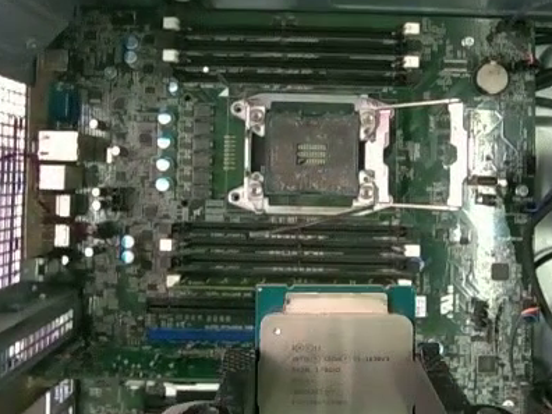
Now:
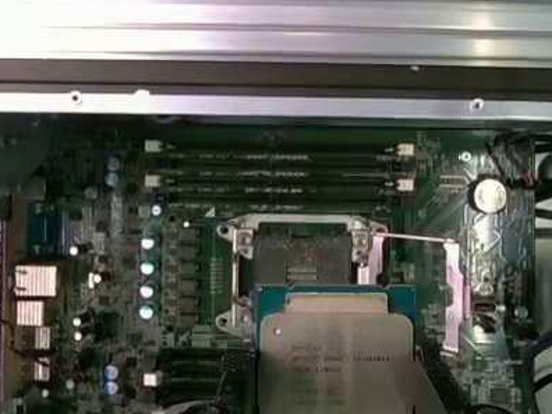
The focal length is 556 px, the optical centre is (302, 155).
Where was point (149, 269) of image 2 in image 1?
[166, 143]
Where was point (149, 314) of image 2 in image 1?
[165, 186]
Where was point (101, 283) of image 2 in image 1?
[118, 158]
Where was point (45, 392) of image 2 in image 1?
[65, 259]
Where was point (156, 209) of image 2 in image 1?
[173, 86]
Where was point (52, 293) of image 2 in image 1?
[73, 159]
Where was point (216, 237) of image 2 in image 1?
[230, 116]
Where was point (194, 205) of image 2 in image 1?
[209, 85]
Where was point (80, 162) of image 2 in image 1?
[99, 44]
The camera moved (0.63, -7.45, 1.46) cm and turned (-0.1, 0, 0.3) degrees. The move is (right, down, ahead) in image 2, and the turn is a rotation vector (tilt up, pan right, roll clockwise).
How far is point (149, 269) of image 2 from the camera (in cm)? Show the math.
Same point in image 1: (166, 143)
Lens distortion: small
Without the rotation = (166, 143) rotated by (0.1, 0, -0.3) degrees = (166, 143)
Shift in y = 143 - 269 = -126 px
Pixels from centre = 143 - 155 = -12 px
Depth = (focal length * move down - pixels from centre * move ahead) / shift = (556 * (-7.45) - (-12) * 1.46) / (-126) = (-4142.2 - (-17.52)) / (-126) = -4124.68 / (-126) = 32.7 cm
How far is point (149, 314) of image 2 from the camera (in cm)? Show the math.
Same point in image 1: (165, 186)
Lens distortion: small
Without the rotation = (165, 186) rotated by (0.1, 0, -0.3) degrees = (165, 186)
Shift in y = 186 - 314 = -128 px
Pixels from centre = 186 - 155 = 31 px
Depth = (focal length * move down - pixels from centre * move ahead) / shift = (556 * (-7.45) - 31 * 1.46) / (-128) = (-4142.2 - 45.26) / (-128) = -4187.46 / (-128) = 32.7 cm
